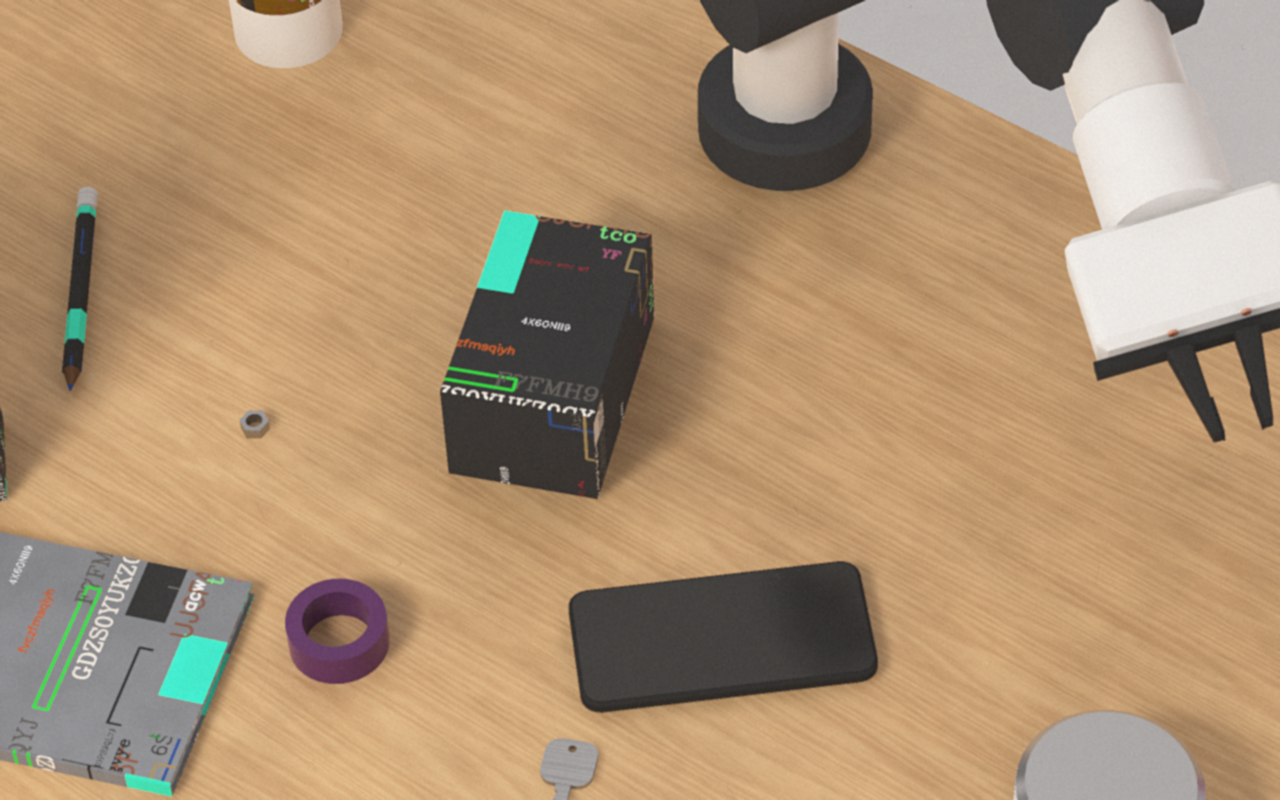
Measured in 3D, the distance from the phone @ [721, 636] to the nut @ [254, 418] is 1 ft.
The depth at the pencil @ [79, 285] is 6 ft.
As far as I can tell, the box @ [548, 354] is 6 ft from the camera.
